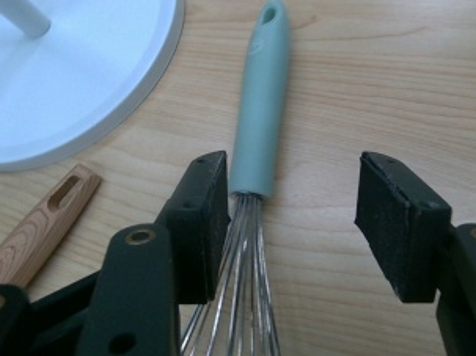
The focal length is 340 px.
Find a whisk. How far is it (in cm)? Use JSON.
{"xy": [231, 328], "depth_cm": 15.5}
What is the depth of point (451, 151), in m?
0.172
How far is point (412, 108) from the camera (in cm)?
18.4
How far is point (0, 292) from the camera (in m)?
0.056
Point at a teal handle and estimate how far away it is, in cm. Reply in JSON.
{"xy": [266, 61], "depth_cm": 18.3}
